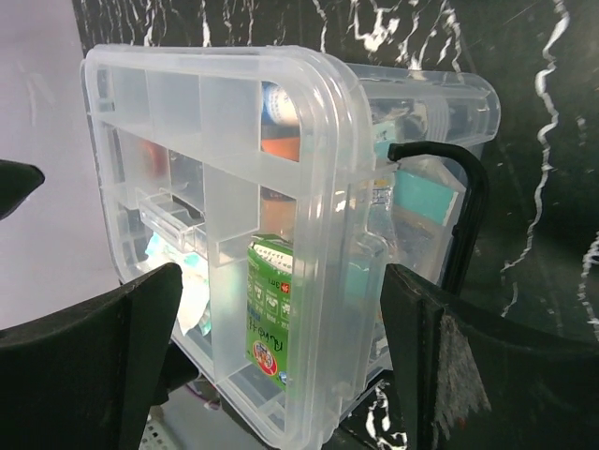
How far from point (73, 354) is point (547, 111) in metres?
0.198

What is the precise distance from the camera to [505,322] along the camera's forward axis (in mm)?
86

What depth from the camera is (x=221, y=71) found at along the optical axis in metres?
0.125

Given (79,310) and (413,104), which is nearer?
(79,310)

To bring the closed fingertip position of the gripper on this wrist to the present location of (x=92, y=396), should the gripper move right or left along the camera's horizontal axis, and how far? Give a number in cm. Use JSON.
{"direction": "left", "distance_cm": 3.8}

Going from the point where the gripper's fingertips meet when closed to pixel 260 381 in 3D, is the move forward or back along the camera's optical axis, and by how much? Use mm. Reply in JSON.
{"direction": "forward", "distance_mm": 26}

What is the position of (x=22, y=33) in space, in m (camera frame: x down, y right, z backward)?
(-0.301, -0.429, -0.564)

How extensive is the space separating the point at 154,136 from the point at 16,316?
65.3cm

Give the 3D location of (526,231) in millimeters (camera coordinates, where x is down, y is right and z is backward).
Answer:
(1, 114, -183)

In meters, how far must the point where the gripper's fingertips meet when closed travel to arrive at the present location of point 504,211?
0.123

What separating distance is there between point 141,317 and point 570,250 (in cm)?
18.6

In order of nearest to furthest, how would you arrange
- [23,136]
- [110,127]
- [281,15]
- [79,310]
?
[79,310] → [110,127] → [281,15] → [23,136]

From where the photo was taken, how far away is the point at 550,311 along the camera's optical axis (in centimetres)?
18.5

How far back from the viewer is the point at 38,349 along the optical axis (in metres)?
0.064

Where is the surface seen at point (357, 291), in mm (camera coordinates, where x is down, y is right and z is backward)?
(22, 20, -131)

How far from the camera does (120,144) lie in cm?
23.5

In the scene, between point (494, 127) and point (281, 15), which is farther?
point (281, 15)

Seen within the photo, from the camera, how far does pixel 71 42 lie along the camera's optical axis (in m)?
0.605

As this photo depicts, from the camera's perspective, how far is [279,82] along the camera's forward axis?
0.346ft

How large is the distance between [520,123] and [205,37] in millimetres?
286

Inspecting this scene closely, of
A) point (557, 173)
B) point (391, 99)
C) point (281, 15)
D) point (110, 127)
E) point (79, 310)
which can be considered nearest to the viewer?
point (79, 310)

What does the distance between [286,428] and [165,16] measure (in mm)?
405

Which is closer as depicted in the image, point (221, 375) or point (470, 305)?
point (470, 305)

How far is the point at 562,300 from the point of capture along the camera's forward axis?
0.589 feet

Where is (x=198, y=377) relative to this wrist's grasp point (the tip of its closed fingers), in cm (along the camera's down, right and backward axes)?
(19.5, -13.6, -37.2)

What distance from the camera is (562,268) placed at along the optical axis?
17.6cm

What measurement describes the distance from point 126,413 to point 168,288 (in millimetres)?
44
